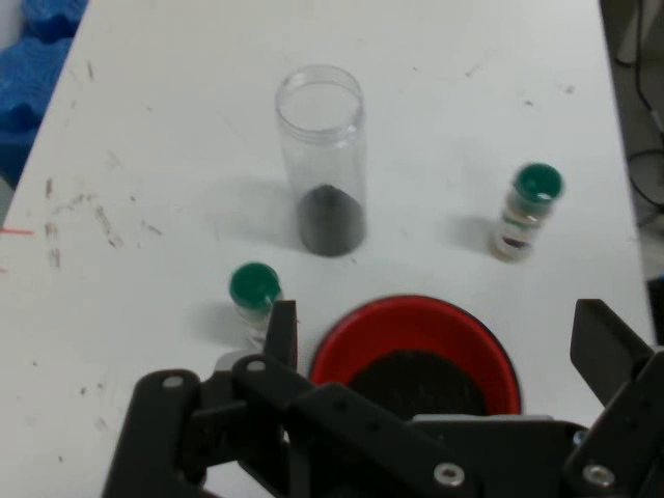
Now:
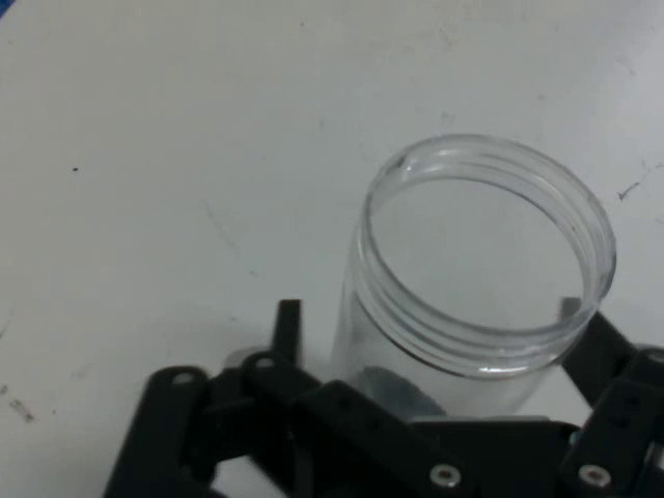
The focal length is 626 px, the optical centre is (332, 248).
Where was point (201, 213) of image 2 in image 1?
[225, 122]
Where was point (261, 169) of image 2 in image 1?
[256, 91]
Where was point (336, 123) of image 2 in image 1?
[297, 56]
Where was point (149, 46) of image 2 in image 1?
[177, 23]
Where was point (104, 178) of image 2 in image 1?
[167, 110]
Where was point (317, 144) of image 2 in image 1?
[287, 71]
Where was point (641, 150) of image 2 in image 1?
[487, 44]
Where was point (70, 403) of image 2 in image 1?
[177, 224]
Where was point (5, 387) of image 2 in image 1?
[144, 221]
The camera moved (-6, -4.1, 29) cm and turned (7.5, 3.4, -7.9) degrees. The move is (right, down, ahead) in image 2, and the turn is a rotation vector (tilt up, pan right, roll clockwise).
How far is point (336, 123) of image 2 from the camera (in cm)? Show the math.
Same point in image 1: (297, 56)
Lens distortion: small
With the camera's turn undone = (297, 56) rotated by (-7.5, -3.4, 7.9) degrees = (282, 137)
Disparity in x = 282 - 336 = -54 px
Pixels from centre = 282 - 332 = -50 px
Depth = (focal length × move right - pixels from centre × move ahead) / disparity = (626 × (-6) - (-50) × 29) / (-54) = (-3756 - (-1450)) / (-54) = -2306 / (-54) = 42.7 cm
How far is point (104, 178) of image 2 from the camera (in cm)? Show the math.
Same point in image 1: (167, 110)
Lens distortion: small
With the camera's turn undone = (167, 110) rotated by (-7.5, -3.4, 7.9) degrees = (146, 169)
Disparity in x = 146 - 104 = 42 px
Pixels from centre = 146 - 332 = -186 px
Depth = (focal length × move right - pixels from centre × move ahead) / disparity = (626 × (-6) - (-186) × 29) / 42 = (-3756 - (-5394)) / 42 = 1638 / 42 = 39.0 cm
